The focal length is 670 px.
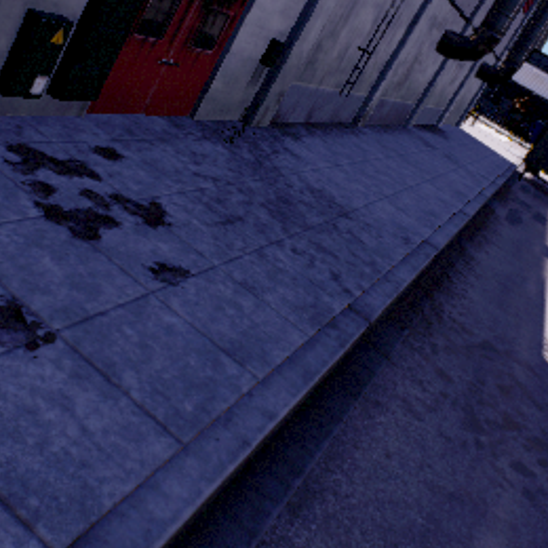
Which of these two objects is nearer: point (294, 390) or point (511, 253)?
point (294, 390)

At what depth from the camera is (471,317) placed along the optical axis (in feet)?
36.6

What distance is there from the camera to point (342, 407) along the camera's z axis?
21.7ft

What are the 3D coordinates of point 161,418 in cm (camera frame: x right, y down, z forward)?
(-77, 94, 487)

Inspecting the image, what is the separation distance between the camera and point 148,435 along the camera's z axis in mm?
4669

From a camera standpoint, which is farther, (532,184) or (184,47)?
(532,184)

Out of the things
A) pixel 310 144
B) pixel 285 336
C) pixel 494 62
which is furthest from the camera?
pixel 494 62

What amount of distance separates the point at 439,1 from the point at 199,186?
15.3m

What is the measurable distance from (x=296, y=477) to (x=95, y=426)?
1.70 meters

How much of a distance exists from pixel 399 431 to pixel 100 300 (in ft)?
10.6

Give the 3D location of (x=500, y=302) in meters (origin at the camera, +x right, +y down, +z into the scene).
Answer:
(4.24, 0.44, 12.82)

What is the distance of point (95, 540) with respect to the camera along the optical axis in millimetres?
3800

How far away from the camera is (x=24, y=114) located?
7993 mm

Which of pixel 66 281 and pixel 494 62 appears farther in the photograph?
pixel 494 62

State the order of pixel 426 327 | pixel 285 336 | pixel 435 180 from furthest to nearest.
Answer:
1. pixel 435 180
2. pixel 426 327
3. pixel 285 336

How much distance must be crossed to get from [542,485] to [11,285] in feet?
18.9

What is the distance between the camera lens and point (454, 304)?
444 inches

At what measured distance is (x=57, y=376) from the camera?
4.67 metres

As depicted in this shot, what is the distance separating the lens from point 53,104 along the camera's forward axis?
8.31 m

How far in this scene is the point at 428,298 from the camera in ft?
34.9

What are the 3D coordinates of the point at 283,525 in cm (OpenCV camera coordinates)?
(7, 169, 506)

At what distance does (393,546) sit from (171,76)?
758 centimetres

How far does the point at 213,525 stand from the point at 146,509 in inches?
25.4
